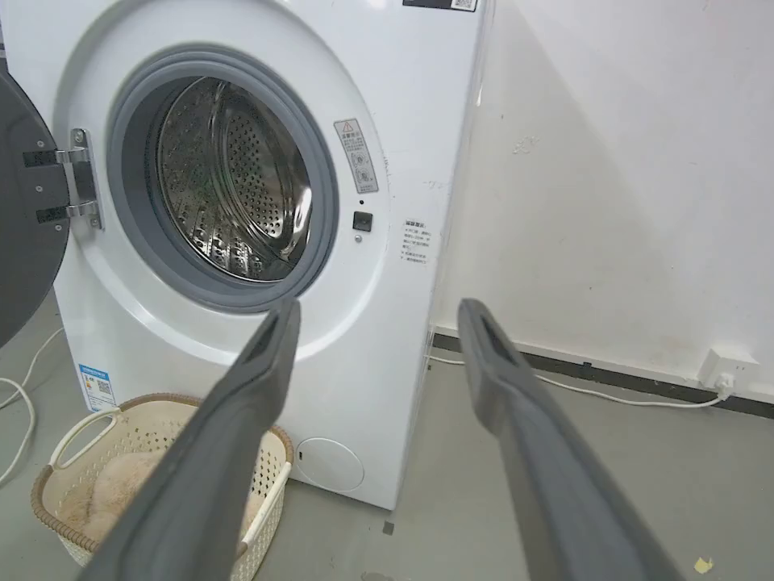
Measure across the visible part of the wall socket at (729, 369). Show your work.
True span ≈ 11.3 cm
Endpoints: (703, 363), (755, 376)
Apparent span = √((755 − 703)² + (376 − 363)²) = 54 px
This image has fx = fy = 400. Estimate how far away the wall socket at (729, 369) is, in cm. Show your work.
Depth = focal length × true span ÷ apparent span = 400 × 11.3 ÷ 54 = 83.7 cm
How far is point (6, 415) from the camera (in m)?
0.74
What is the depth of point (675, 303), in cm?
87.7
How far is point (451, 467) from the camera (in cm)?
73.6
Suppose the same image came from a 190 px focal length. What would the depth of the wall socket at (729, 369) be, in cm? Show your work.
Depth = focal length × true span ÷ apparent span = 190 × 11.3 ÷ 54 = 39.8 cm
